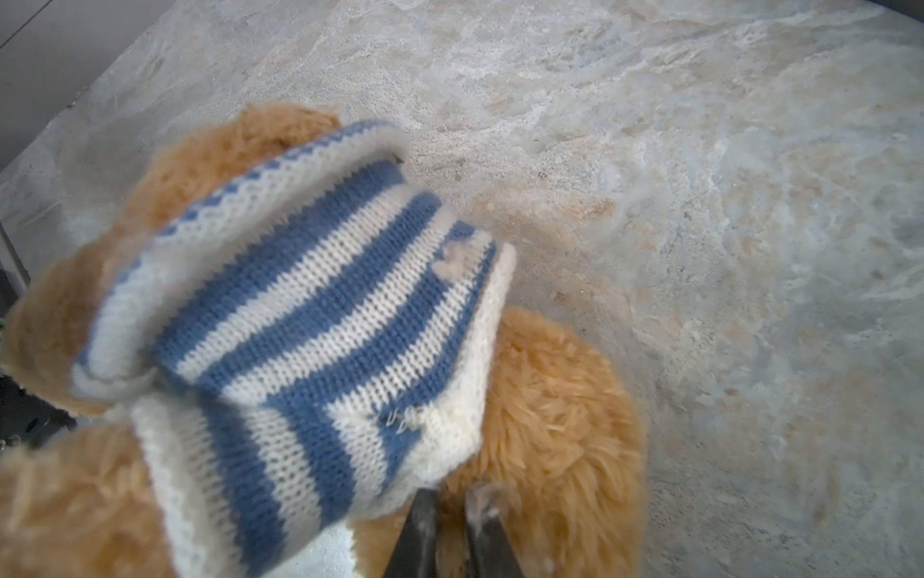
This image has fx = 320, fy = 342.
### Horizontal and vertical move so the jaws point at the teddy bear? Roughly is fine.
Right 3 cm; up 2 cm

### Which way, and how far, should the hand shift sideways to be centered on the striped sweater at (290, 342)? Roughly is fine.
Left 3 cm

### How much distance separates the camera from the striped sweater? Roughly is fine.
7 cm

